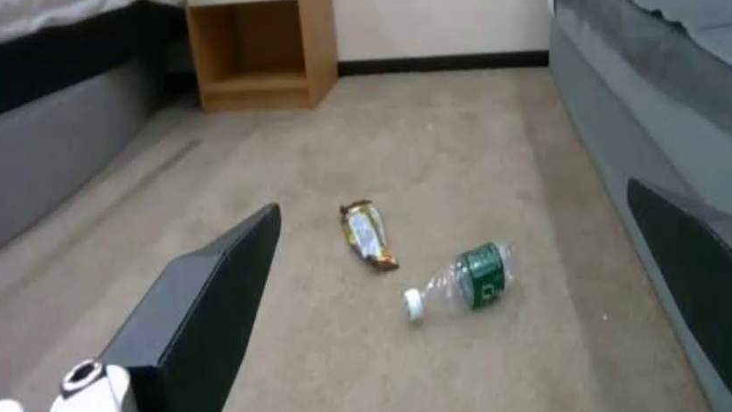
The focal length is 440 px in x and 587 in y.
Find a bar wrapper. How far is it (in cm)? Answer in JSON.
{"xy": [368, 234], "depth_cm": 79.4}
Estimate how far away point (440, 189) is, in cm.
95.9
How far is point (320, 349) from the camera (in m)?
0.609
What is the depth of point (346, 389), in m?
0.552
